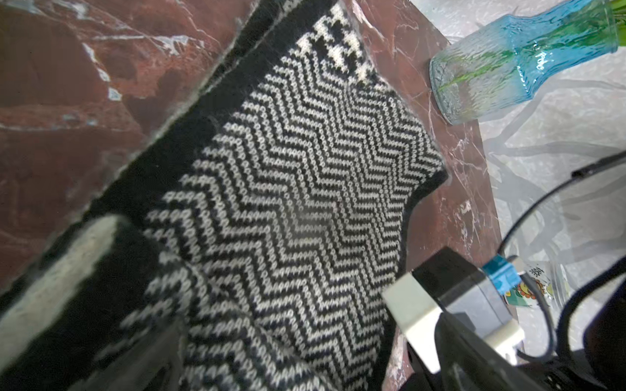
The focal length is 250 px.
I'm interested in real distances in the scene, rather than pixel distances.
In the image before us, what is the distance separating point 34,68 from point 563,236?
806 millimetres

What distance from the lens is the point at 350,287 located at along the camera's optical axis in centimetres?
18.7

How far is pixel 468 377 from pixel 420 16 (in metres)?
0.516

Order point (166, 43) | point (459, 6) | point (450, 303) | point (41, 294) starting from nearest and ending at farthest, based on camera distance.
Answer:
point (41, 294)
point (450, 303)
point (166, 43)
point (459, 6)

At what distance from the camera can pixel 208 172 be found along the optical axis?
0.432 ft

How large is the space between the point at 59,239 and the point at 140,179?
0.115 feet

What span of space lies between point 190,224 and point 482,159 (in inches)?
24.32

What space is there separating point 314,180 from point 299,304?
0.254 feet

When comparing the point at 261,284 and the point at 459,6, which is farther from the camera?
the point at 459,6

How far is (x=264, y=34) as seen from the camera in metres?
0.169

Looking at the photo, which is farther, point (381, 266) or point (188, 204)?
point (381, 266)

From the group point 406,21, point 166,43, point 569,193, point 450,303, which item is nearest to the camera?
point 450,303

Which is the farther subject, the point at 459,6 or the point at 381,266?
the point at 459,6

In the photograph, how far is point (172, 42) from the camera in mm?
142

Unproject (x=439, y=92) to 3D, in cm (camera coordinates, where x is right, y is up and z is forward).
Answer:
(20.6, 15.9, 40.4)

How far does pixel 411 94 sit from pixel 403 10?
14.1 cm

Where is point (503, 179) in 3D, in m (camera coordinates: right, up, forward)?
(0.471, 0.038, 0.622)

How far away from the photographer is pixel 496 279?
0.124 m

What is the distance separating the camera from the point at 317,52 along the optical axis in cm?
18.5

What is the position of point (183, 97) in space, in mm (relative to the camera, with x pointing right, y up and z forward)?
(-76, 54, 143)

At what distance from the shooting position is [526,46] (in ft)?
1.091

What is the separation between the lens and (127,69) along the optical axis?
0.411 ft

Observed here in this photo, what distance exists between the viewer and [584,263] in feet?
1.726
